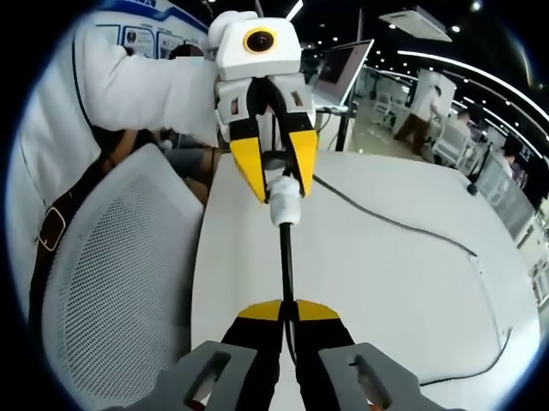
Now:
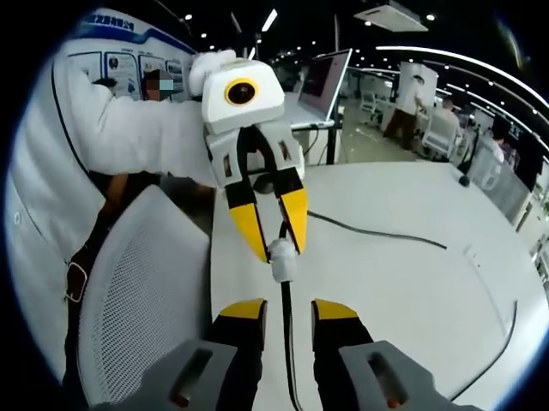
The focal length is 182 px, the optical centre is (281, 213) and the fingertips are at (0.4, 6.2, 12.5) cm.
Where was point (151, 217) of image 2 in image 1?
[144, 174]
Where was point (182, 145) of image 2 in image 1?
[190, 100]
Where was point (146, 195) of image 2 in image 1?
[143, 152]
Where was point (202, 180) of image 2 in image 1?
[205, 134]
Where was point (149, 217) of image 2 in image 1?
[142, 175]
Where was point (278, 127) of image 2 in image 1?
[292, 80]
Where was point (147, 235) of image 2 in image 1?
[137, 193]
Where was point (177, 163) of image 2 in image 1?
[182, 118]
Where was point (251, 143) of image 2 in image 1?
[261, 95]
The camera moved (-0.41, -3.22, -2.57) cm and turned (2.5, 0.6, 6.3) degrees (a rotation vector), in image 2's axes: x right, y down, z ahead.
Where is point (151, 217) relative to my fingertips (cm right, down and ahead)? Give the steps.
Match in image 1: (144, 174)
Lens distortion: too large to triangulate
Depth by eye ~ 23.9 cm
Right of the camera ~ -20.9 cm
Down from the camera ~ 0.6 cm
From the fingertips = (right, down, depth) - fingertips = (-20.9, 0.6, 23.9) - (0.4, 6.2, 12.5) = (-21.3, -5.6, 11.4) cm
Is that point where the fingertips would close? no
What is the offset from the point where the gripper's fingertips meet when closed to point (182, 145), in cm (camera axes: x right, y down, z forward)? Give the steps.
Match in image 1: (190, 100)
Lens distortion: too large to triangulate
Depth by eye ~ 21.6 cm
Right of the camera ~ -13.9 cm
Down from the camera ~ -9.6 cm
From the fingertips = (right, down, depth) - fingertips = (-13.9, -9.6, 21.6) - (0.4, 6.2, 12.5) = (-14.3, -15.8, 9.1) cm
Is that point where the fingertips would close? no
